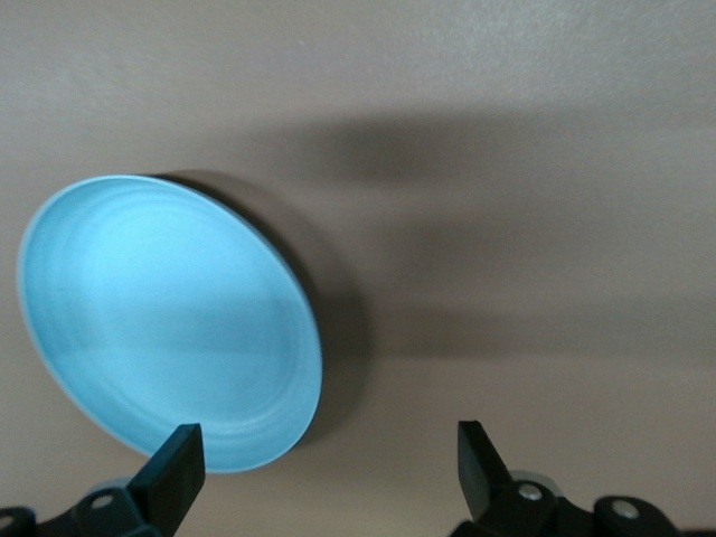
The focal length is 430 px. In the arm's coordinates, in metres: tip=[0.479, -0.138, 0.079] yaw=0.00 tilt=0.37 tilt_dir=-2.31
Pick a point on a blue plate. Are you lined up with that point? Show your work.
Blue plate: at (168, 318)
Going straight down, the gripper lands at: (380, 316)
Offset right in the picture ≈ -0.139 m
Offset up in the picture ≈ -0.017 m
Picture right, in the arm's axes = (cos(yaw), sin(yaw)) = (cos(0.00), sin(0.00)) = (1.000, 0.000)
Picture up, in the arm's axes = (-sin(yaw), cos(yaw)) = (0.000, 1.000)
Move = offset right × picture right + offset up × picture up = -0.139 × (1.000, 0.000) + (-0.017) × (0.000, 1.000) = (-0.139, -0.017) m
Goal = tip + move = (0.479, -0.138) + (-0.139, -0.017) = (0.340, -0.155) m
Length of the move = √((-0.139)² + (-0.017)²) = 0.140 m
Lined up (within 0.02 m)? 0.140 ≥ 0.02, so no
